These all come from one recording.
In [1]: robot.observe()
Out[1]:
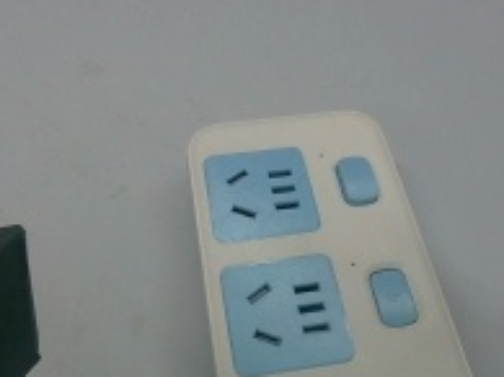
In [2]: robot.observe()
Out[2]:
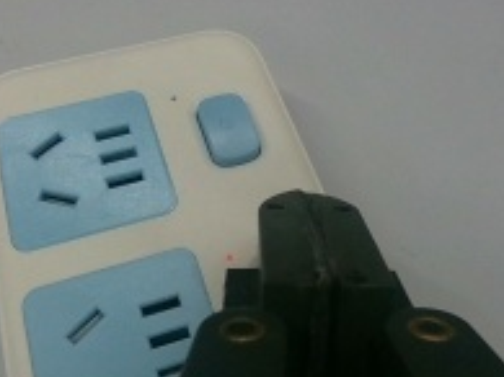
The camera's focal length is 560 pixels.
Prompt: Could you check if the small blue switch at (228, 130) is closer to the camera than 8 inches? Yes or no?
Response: Yes.

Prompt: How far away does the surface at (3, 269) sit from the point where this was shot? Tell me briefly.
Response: The camera depth at the surface at (3, 269) is 4.3 inches.

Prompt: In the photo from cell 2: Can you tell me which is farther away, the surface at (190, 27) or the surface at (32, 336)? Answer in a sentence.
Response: Ranking the surface at (190, 27) and the surface at (32, 336) by depth, the farther comes out as the surface at (190, 27).

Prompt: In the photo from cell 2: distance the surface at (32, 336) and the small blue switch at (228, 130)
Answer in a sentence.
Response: The distance of the surface at (32, 336) from the small blue switch at (228, 130) is about 2.3 inches.

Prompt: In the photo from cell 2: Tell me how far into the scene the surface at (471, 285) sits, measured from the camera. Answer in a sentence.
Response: The surface at (471, 285) lies at roughly 5.7 inches from the camera.

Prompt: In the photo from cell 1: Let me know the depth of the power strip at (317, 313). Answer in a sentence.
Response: Looking through the camera, the power strip at (317, 313) is about 6.4 inches away.

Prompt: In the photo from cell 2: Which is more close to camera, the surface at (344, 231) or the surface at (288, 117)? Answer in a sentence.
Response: Of the surface at (344, 231) and the surface at (288, 117), the one in front from the camera's view is the surface at (344, 231).

